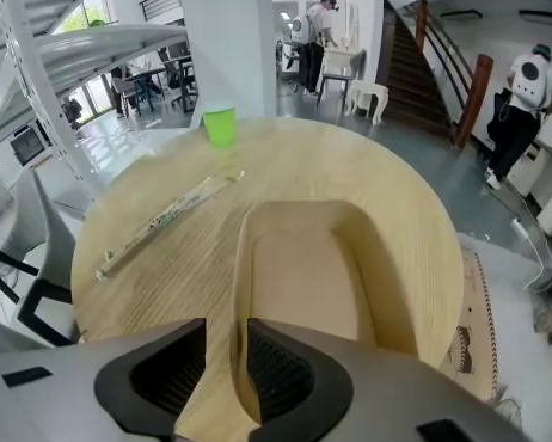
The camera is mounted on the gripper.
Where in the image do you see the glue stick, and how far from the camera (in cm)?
No glue stick in this image.
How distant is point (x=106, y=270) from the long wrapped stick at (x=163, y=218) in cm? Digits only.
9.7
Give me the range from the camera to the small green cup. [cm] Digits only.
31.0
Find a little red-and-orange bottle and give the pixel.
Not found.
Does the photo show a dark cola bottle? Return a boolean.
False
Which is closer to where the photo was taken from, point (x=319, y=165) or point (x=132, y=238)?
point (x=132, y=238)
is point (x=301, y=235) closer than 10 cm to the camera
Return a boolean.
False
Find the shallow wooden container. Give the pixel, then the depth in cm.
(x=312, y=270), 16.5 cm
